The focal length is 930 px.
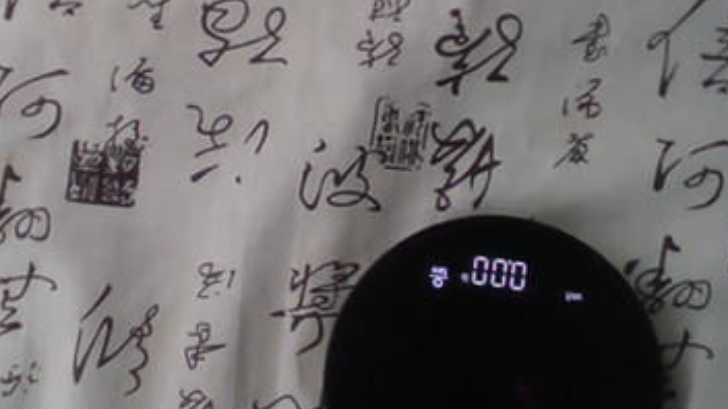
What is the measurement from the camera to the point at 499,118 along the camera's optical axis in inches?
17.11

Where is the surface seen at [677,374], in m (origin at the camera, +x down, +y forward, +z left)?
(0.078, 0.443, -0.142)

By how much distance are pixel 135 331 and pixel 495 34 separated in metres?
0.211

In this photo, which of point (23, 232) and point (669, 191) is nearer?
point (23, 232)

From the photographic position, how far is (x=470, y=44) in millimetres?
427

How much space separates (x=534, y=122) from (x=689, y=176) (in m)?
0.074

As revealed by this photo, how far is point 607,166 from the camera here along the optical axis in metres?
0.440

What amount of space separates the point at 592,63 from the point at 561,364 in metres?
0.138

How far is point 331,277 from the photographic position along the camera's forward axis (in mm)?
422

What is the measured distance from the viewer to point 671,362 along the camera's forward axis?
0.443 meters

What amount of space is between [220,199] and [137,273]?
5.0 cm

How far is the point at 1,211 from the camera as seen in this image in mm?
411

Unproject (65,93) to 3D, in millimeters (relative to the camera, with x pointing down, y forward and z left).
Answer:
(-51, 417, 136)

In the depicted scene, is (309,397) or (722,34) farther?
(722,34)

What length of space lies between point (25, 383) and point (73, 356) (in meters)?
0.024

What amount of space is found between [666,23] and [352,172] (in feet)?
0.525

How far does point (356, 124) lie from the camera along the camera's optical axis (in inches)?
16.62

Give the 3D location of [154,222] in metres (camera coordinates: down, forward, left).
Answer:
(0.008, 0.419, 0.096)

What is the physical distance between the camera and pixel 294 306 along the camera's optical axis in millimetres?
421

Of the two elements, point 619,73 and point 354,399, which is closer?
point 354,399

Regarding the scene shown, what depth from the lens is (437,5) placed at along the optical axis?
0.424 meters
